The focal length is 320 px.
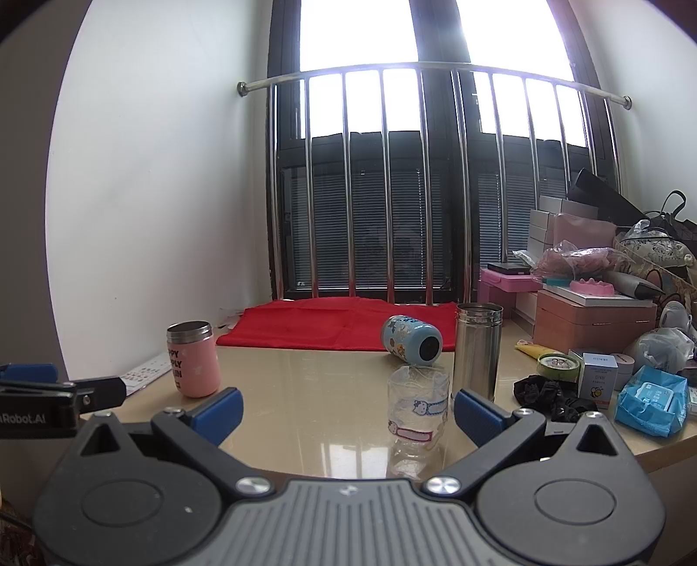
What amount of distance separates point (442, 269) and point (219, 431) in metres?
1.075

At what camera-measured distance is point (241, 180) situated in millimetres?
1051

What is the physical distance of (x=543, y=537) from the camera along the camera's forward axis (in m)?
0.037

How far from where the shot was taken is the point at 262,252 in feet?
3.886

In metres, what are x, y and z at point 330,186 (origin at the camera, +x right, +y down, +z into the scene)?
(-0.077, -0.438, 1.059)

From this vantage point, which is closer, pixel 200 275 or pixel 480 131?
pixel 200 275

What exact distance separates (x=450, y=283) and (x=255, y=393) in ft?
2.715

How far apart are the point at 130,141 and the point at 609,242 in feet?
4.012

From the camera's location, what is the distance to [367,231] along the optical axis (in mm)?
1078

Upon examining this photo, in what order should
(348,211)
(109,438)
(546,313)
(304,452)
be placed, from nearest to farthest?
(109,438), (304,452), (546,313), (348,211)

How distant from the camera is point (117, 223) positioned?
0.519 m

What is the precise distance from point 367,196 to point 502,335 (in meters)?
0.631

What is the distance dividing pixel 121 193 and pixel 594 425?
2.517 feet

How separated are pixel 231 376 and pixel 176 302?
31.8cm

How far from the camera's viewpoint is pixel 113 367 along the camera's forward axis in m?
0.521

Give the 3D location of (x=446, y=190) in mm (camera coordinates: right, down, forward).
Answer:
(318, -422, 1024)

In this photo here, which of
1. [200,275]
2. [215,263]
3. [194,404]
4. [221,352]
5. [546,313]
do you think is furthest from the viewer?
[215,263]

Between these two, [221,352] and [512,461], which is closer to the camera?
[512,461]

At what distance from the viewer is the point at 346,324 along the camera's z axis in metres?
0.825

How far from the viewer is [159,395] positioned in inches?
18.75

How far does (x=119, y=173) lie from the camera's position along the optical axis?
49.8 centimetres

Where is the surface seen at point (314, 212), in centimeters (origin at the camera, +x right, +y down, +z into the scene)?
(-13.3, -35.1, 108.2)
